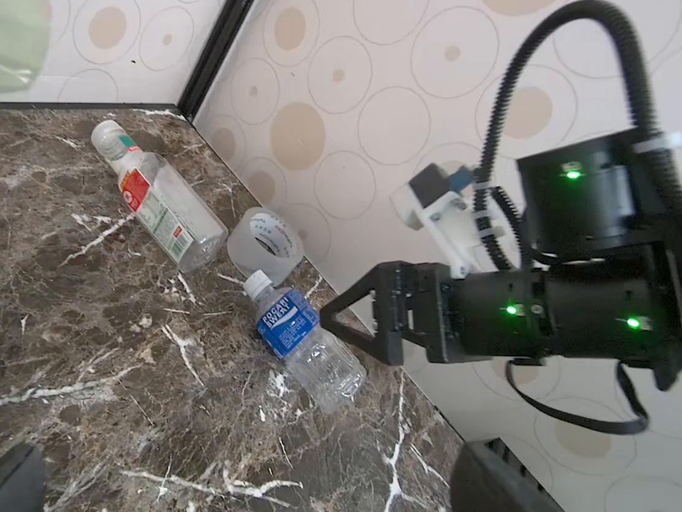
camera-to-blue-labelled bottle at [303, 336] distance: 45 centimetres.
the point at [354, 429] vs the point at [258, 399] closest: The point at [258, 399].
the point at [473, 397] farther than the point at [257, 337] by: 21 centimetres.
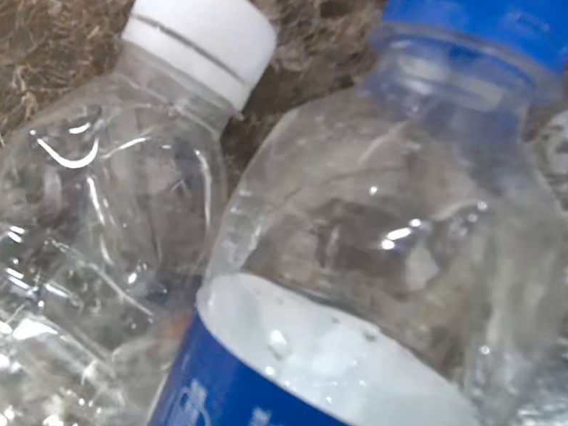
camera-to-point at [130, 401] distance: 13 centimetres.
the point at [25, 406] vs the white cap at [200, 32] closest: The white cap at [200, 32].
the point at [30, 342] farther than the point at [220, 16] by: 3 centimetres.
